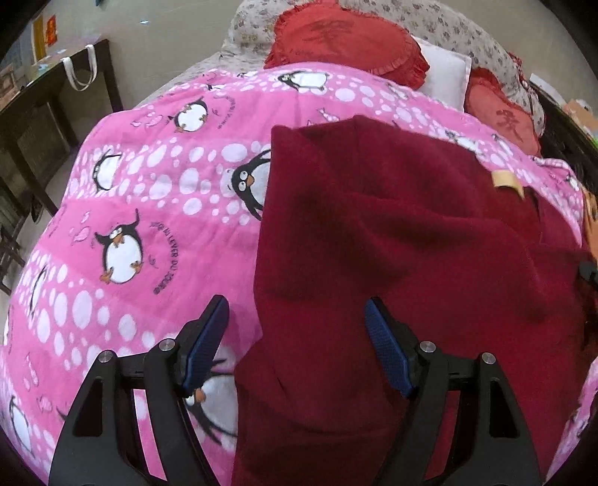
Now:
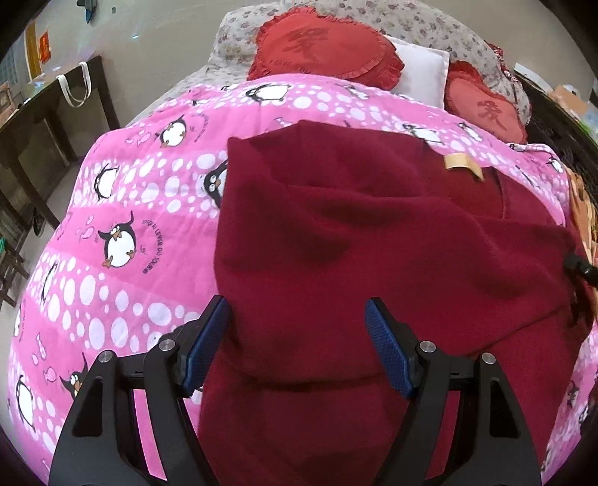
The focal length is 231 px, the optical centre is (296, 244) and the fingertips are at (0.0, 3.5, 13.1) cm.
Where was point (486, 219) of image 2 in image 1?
[530, 244]
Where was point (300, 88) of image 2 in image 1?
[340, 79]
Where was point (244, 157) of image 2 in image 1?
[295, 150]
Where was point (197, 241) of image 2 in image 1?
[223, 254]
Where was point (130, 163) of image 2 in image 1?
[136, 149]
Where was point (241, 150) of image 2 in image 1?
[290, 141]
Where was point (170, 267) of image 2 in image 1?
[189, 287]
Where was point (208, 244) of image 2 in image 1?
[238, 259]
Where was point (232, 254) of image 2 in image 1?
[279, 273]
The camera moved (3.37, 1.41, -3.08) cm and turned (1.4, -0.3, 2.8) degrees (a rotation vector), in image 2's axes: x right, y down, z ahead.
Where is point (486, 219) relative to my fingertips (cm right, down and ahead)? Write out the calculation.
In image 1: (530, 244)
Lens distortion: too large to triangulate
Estimated depth ≈ 15.5 cm
Right of the camera ≈ 17.2 cm
Down from the camera ≈ -2.3 cm
From the fingertips = (right, down, depth) - fingertips = (17.2, -2.3, 15.5) - (0.0, 3.5, 13.1) = (17.2, -5.8, 2.4) cm
Between the fingers? no
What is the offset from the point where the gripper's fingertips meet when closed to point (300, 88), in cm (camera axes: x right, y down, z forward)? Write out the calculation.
In image 1: (340, 79)
Lens distortion: too large to triangulate
Estimated depth ≈ 22.8 cm
Right of the camera ≈ 0.5 cm
Down from the camera ≈ -18.5 cm
From the fingertips = (right, down, depth) - fingertips = (0.5, -18.5, 22.8) - (0.0, 3.5, 13.1) = (0.5, -22.0, 9.7) cm
Between the fingers? no
